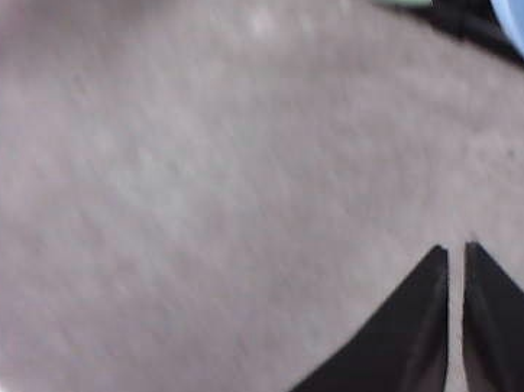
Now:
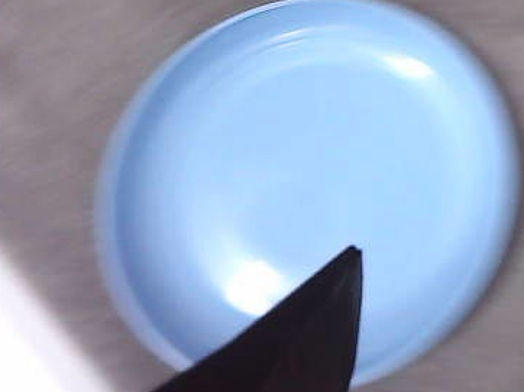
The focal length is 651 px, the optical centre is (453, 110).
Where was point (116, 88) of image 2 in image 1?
[64, 187]
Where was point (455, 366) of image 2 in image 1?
hidden
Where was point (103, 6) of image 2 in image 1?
[54, 124]
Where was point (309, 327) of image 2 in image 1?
on the gripper
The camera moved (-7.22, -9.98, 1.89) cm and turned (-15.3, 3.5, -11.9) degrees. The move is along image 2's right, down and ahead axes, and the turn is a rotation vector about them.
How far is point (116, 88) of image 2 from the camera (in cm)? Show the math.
In image 1: (64, 187)
Lens distortion: small
With the camera's turn undone = (64, 187) rotated by (15.3, -3.5, 11.9) degrees = (9, -79)
Disparity in y = -79 - 88 = -167 px
Pixels from centre = -79 - 110 = -189 px
Depth = (focal length * move down - pixels from centre * move ahead) / disparity = (651 * (-9.98) - (-189) * 1.89) / (-167) = (-6496.98 - (-357.21)) / (-167) = -6139.77 / (-167) = 36.8 cm
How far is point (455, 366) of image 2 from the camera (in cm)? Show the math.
In image 1: hidden, so can't triangulate
Depth ≈ 32.4 cm
